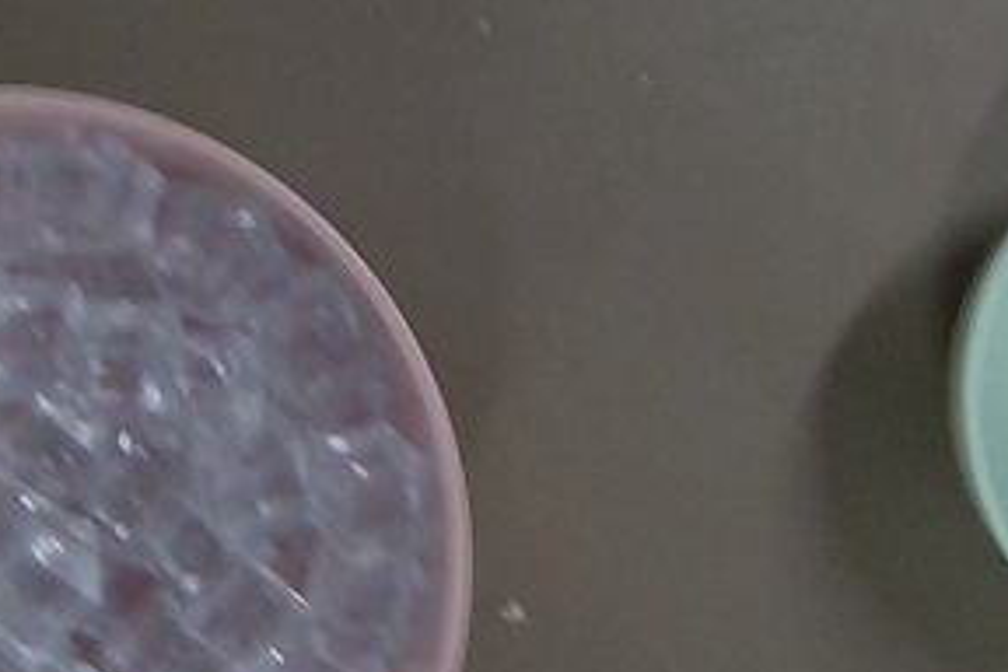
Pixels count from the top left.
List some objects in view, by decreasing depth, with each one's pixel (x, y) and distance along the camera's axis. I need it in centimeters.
- clear plastic cube: [218, 253], 36.1 cm
- clear plastic cube: [365, 488], 35.6 cm
- clear plastic cube: [365, 603], 35.5 cm

